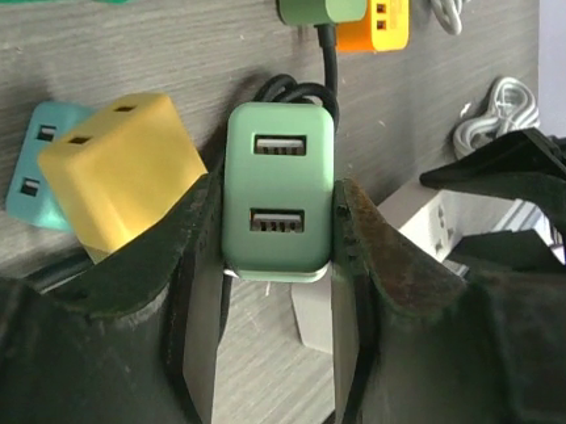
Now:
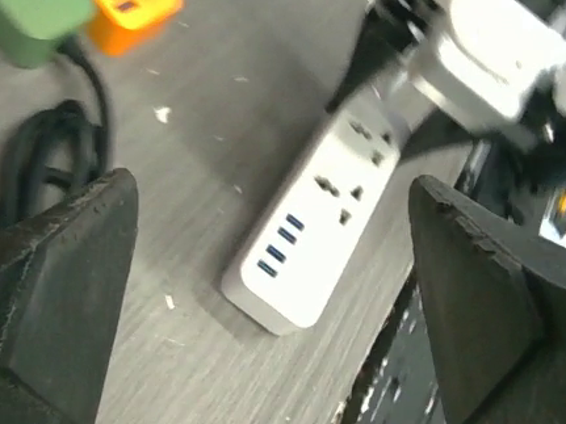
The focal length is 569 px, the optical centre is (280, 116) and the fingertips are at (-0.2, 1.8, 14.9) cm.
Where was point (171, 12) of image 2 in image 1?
[396, 48]
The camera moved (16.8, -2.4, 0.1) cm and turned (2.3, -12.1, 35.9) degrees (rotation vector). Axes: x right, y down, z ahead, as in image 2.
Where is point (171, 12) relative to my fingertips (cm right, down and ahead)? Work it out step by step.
In image 1: (396, 48)
Lens distortion: small
With the camera's turn undone = (396, 48) rotated by (-2.3, 12.1, -35.9) degrees = (459, -29)
Shift in x = 459 − 171 = 288 px
Pixels from centre = 459 − 280 = 179 px
Depth = (focal length × move right − pixels from centre × move ahead) ÷ shift = (569 × 16.8 − 179 × 0.1) ÷ 288 = (9559.2 − 17.9) ÷ 288 = 9541.3 ÷ 288 = 33.1 cm
Right of the camera = (x − centre x) × depth ÷ focal length = (171 − 280) × 33.1 ÷ 569 = -6.3 cm
Down from the camera = (y − centre y) × depth ÷ focal length = (12 − 116) × 33.1 ÷ 569 = -6.0 cm
From the fingertips = (right, down, depth) − fingertips = (-6.3, -6.0, 33.1) − (-0.2, 1.8, 14.9) = (-6.1, -7.8, 18.2) cm
Between the fingers? no
